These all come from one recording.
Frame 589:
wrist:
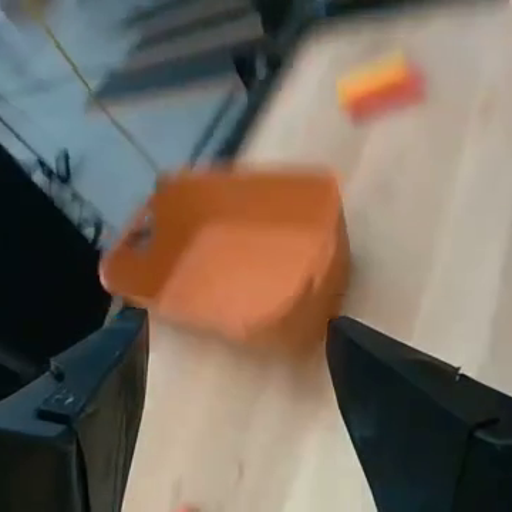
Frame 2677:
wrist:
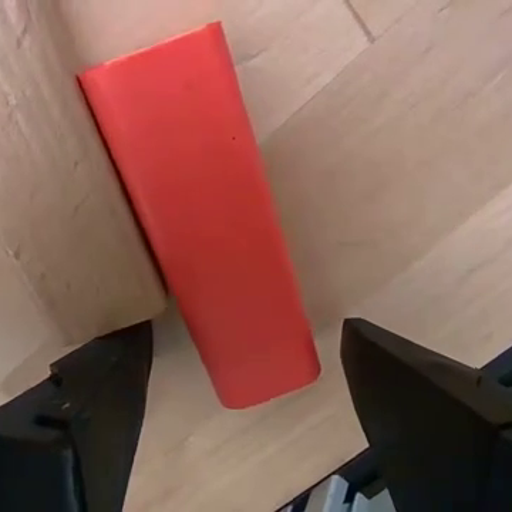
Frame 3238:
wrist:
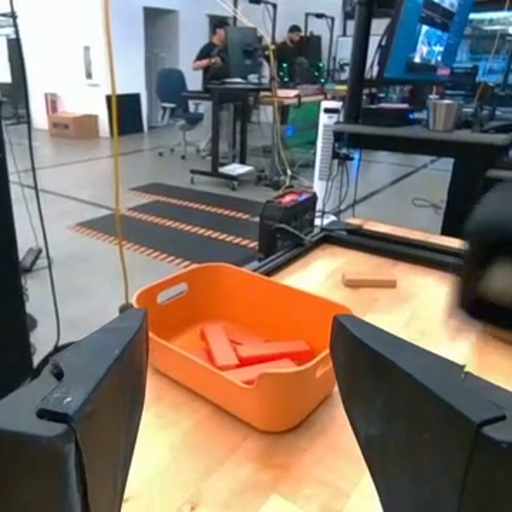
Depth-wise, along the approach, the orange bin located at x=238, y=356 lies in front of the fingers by 31.1 cm.
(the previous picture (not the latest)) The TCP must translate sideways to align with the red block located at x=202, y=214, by 1.1 cm to the left.
